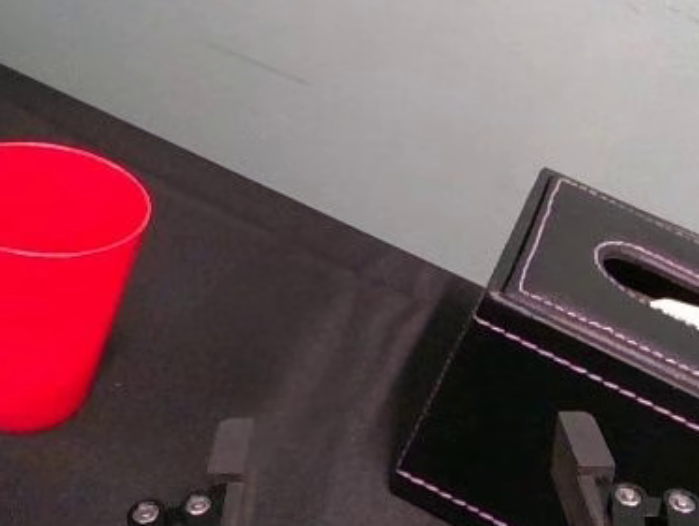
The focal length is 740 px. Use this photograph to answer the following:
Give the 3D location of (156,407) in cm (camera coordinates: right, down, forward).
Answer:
(-7.2, 5.4, 28.1)

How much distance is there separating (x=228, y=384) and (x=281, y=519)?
63 mm

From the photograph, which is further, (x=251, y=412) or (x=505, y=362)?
(x=251, y=412)

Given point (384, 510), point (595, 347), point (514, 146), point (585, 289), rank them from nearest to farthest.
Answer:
point (595, 347)
point (585, 289)
point (384, 510)
point (514, 146)

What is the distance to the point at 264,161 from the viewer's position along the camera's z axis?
770 mm

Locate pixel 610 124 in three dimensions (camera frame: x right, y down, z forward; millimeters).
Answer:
(231, -123, 642)

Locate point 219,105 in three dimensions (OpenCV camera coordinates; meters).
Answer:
(-0.135, -0.163, 0.756)

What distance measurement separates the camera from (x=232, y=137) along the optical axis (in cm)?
76.9

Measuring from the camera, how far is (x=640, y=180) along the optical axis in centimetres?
65.7

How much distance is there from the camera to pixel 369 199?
75.2cm

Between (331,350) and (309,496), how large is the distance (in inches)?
3.22

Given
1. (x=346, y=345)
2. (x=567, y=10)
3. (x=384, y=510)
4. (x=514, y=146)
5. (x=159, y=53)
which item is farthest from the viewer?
(x=159, y=53)

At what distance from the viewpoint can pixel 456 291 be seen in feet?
1.340

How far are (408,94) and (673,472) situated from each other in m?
0.509

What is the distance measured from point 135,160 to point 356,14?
0.331 meters

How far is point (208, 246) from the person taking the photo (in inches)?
14.70

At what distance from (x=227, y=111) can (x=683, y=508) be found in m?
0.669

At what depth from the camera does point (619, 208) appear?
1.053 feet

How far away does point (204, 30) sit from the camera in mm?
723

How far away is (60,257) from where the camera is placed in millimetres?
201

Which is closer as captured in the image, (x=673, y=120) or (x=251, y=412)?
(x=251, y=412)

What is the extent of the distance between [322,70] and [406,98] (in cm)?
8.7

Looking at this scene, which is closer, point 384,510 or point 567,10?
point 384,510
